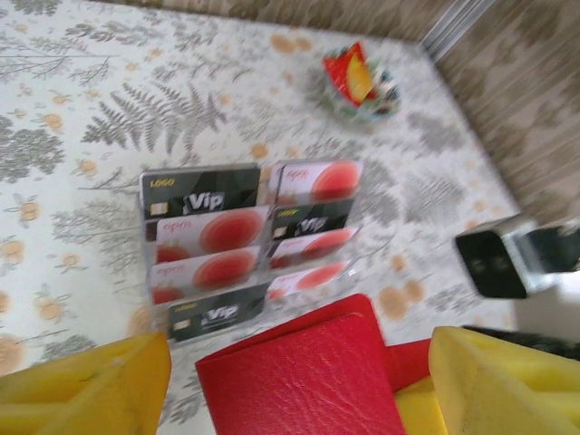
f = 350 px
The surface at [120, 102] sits 38 cm from the camera.
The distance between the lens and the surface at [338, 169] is 31 cm.
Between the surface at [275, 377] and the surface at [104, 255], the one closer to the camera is the surface at [275, 377].
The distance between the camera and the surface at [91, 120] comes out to 35 cm.
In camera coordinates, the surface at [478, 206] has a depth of 57 cm.
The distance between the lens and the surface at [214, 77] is 45 cm.
